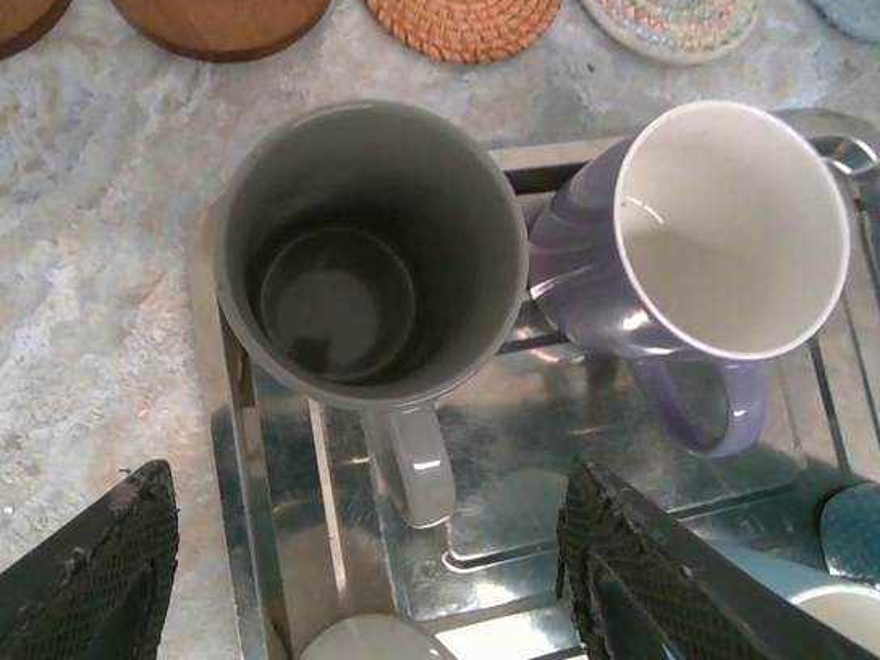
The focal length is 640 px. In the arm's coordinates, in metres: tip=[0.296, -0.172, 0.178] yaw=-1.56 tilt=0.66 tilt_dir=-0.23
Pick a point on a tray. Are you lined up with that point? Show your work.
Tray: at (225, 434)
Spot straight below the gripper: (293, 422)
Gap right in the image ≈ -0.027 m
Gap up in the image ≈ -0.005 m
Image right, in the arm's axes = (cos(yaw), sin(yaw)) = (cos(-1.56), sin(-1.56)) = (0.011, -1.000)
Image up, in the arm's axes = (-sin(yaw), cos(yaw)) = (1.000, 0.011)
Move = gap right · image right + gap up · image up = -0.027 · (0.011, -1.000) + (-0.005) · (1.000, 0.011) = (-0.005, 0.027) m
New position = tip + move = (0.296, -0.172) + (-0.005, 0.027) = (0.291, -0.145) m
Distance to move = √((-0.005)² + 0.027²) = 0.027 m
Lined up (within 0.02 m)? 0.027 ≥ 0.02, so no
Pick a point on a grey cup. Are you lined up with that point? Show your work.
Grey cup: at (371, 248)
Spot straight below the gripper: (293, 422)
Gap right in the image ≈ 0.033 m
Gap up in the image ≈ 0.073 m
Image right, in the arm's axes = (cos(yaw), sin(yaw)) = (cos(-1.56), sin(-1.56)) = (0.011, -1.000)
Image up, in the arm's axes = (-sin(yaw), cos(yaw)) = (1.000, 0.011)
Move = gap right · image right + gap up · image up = 0.033 · (0.011, -1.000) + 0.073 · (1.000, 0.011) = (0.073, -0.032) m
New position = tip + move = (0.296, -0.172) + (0.073, -0.032) = (0.369, -0.204) m
Distance to move = √(0.073² + (-0.032)²) = 0.080 m
Lined up (within 0.02 m)? 0.080 ≥ 0.02, so no
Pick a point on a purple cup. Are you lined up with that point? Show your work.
Purple cup: at (727, 232)
Spot straight below the gripper: (293, 422)
Gap right in the image ≈ 0.171 m
Gap up in the image ≈ 0.073 m
Image right, in the arm's axes = (cos(yaw), sin(yaw)) = (cos(-1.56), sin(-1.56)) = (0.011, -1.000)
Image up, in the arm's axes = (-sin(yaw), cos(yaw)) = (1.000, 0.011)
Move = gap right · image right + gap up · image up = 0.171 · (0.011, -1.000) + 0.073 · (1.000, 0.011) = (0.075, -0.170) m
New position = tip + move = (0.296, -0.172) + (0.075, -0.170) = (0.371, -0.342) m
Distance to move = √(0.075² + (-0.170)²) = 0.186 m
Lined up (within 0.02 m)? 0.186 ≥ 0.02, so no
